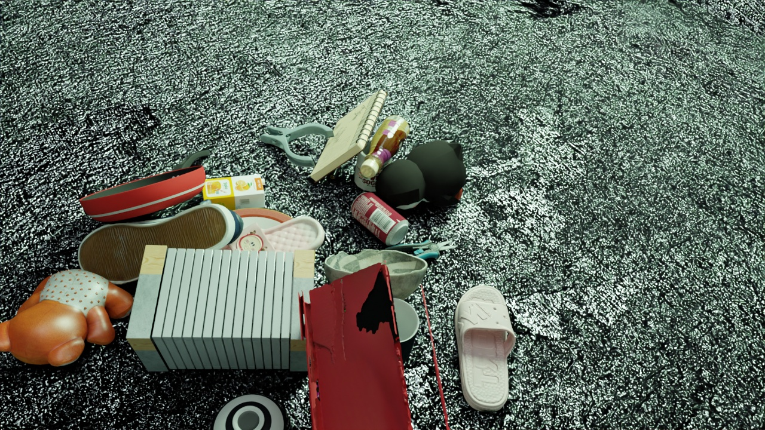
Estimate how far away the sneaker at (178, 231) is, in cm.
95.2
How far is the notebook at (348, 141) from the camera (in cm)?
120.9
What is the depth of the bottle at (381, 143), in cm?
110.8
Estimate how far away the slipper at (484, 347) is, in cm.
92.8
